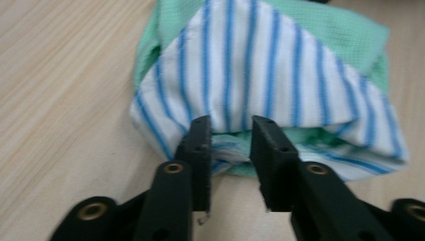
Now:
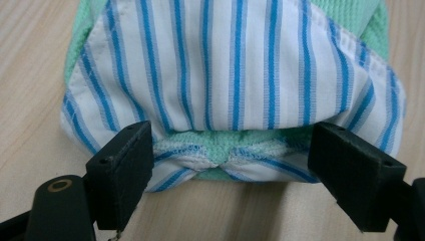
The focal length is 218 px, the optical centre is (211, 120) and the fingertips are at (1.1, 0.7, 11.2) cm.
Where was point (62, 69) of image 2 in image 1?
[128, 74]
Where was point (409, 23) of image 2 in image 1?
[407, 71]
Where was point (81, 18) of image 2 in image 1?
[146, 38]
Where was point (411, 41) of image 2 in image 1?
[408, 85]
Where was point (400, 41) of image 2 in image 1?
[399, 84]
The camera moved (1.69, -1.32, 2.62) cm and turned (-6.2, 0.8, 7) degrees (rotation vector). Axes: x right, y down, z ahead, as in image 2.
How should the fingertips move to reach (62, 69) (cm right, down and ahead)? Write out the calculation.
Same point in image 1: (128, 74)
Lens distortion: small
Corrected for the turn = (128, 74) rotated by (6.2, -0.8, -7) degrees = (116, 60)
Shift in x = 116 - 62 = 54 px
Pixels from centre = 116 - 211 = -95 px
Depth = (focal length * move right - pixels from centre * move ahead) / shift = (218 * 1.69 - (-95) * 2.62) / 54 = (368.42 - (-248.9)) / 54 = 617.32 / 54 = 11.4 cm
Right of the camera = (x - centre x) * depth / focal length = (62 - 211) * 11.4 / 218 = -7.8 cm
Down from the camera = (y - centre y) * depth / focal length = (69 - 120) * 11.4 / 218 = -2.7 cm
Offset = (right, down, depth) - fingertips = (-7.8, -2.7, 11.4) - (1.1, 0.7, 11.2) = (-8.9, -3.4, 0.2) cm
Between the fingers? no
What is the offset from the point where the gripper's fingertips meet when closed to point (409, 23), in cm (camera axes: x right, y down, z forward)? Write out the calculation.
Same point in image 1: (407, 71)
Lens distortion: small
Corrected for the turn = (407, 71) rotated by (6.2, -0.8, -7) degrees = (400, 22)
Shift in x = 400 - 409 = -9 px, too small to triangulate
Estimated depth ~ 14.8 cm
Right of the camera ~ 13.6 cm
Down from the camera ~ -6.6 cm
Offset = (right, down, depth) - fingertips = (13.6, -6.6, 14.8) - (1.1, 0.7, 11.2) = (12.5, -7.3, 3.6) cm
Between the fingers? no
